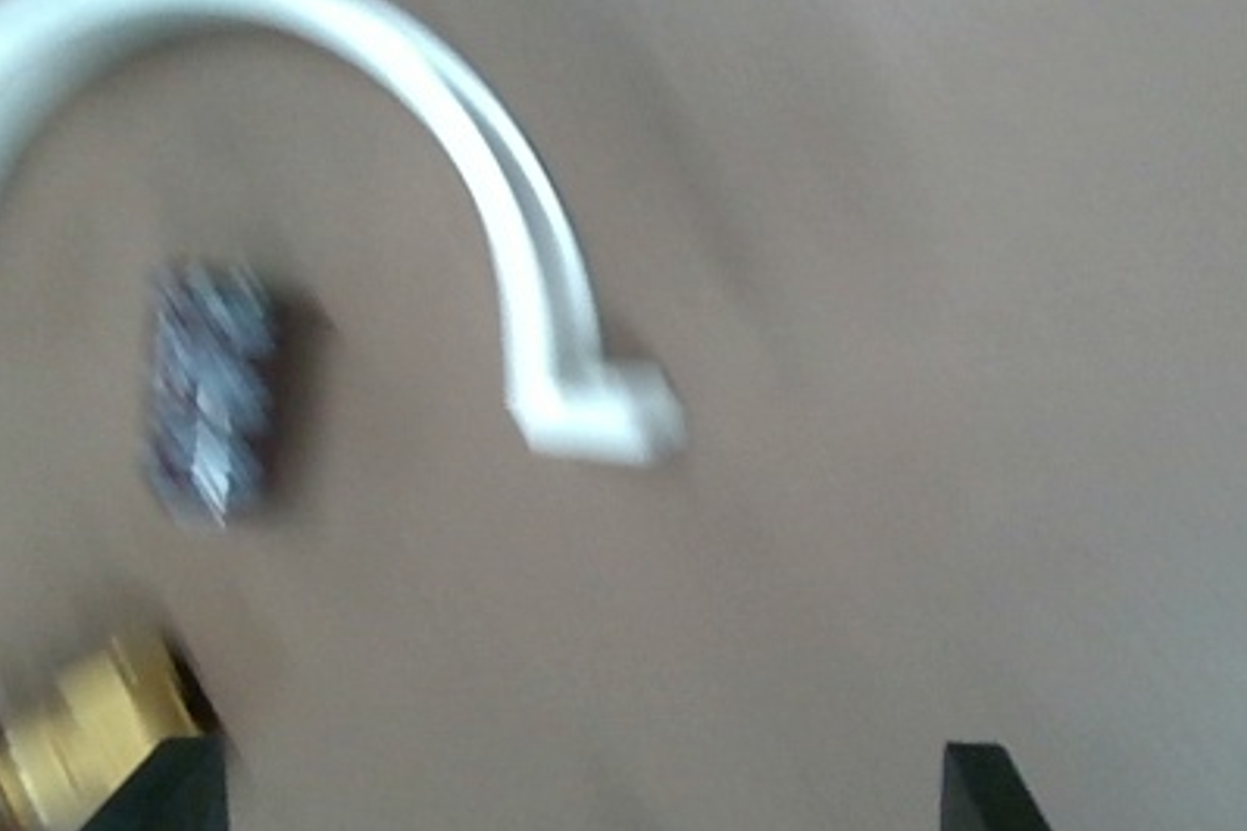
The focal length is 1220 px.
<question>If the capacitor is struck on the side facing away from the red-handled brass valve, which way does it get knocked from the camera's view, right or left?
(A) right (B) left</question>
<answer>B</answer>
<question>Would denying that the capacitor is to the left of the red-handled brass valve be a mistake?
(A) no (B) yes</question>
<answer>A</answer>
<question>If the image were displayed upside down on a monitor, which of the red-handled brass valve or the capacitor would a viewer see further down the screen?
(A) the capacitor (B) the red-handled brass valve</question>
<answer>A</answer>
